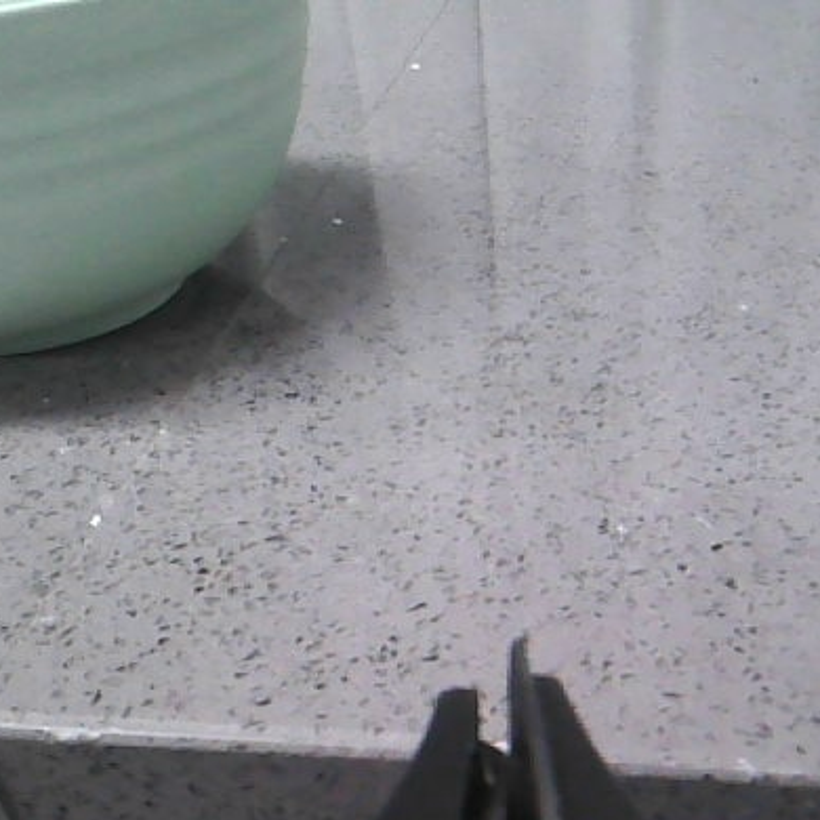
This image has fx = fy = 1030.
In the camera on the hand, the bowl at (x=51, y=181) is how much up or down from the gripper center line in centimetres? 5.2 cm up.
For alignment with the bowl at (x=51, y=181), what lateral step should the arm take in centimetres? 10.0 cm to the left.
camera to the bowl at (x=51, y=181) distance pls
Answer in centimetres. 23.2 cm.
